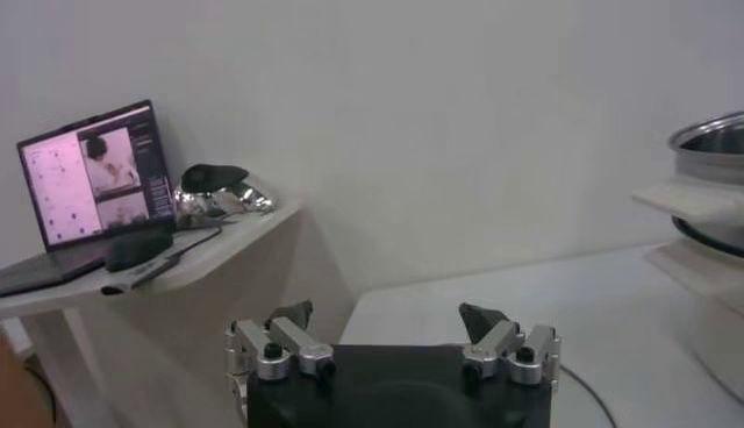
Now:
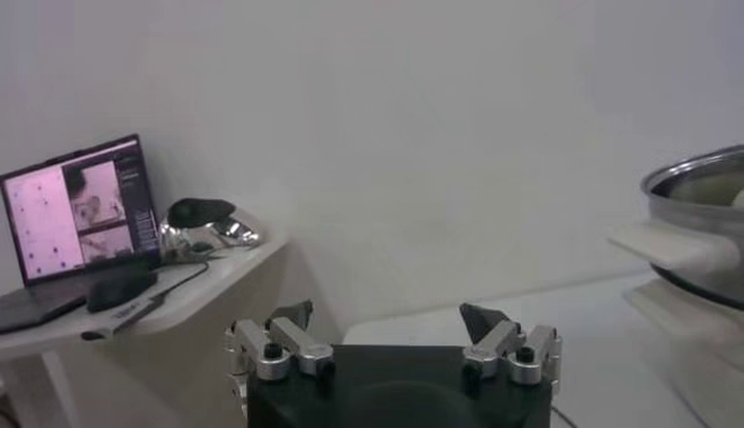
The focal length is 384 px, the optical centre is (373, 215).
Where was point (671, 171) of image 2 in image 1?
[701, 129]
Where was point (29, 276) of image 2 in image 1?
[50, 241]
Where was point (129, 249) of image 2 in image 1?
[145, 215]
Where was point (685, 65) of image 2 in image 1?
[721, 20]
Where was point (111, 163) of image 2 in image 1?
[124, 129]
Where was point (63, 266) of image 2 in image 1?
[82, 232]
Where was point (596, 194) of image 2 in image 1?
[617, 160]
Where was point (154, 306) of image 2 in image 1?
[170, 265]
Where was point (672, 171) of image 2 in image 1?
[703, 129]
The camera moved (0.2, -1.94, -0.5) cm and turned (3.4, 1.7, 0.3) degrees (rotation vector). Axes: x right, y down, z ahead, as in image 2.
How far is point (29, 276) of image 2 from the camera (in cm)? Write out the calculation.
Same point in image 1: (50, 241)
Lens distortion: small
With the camera's turn undone = (50, 241) rotated by (-3.4, -1.7, -0.3) degrees = (28, 267)
Parallax in y = 267 − 276 = -9 px, too small to triangulate
Depth by eye ≈ 79.8 cm
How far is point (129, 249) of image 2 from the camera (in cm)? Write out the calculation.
Same point in image 1: (145, 215)
Lens distortion: small
With the camera's turn undone = (145, 215) rotated by (-3.4, -1.7, -0.3) degrees = (129, 239)
Parallax in y = 239 − 249 = -10 px
Pixels from centre = 239 − 215 = 24 px
Depth = (focal length × move down − pixels from centre × move ahead) / parallax = (384 × (-1.94) − 24 × (-0.5)) / (-10) = (-744.96 − (-12)) / (-10) = -732.96 / (-10) = 73.3 cm
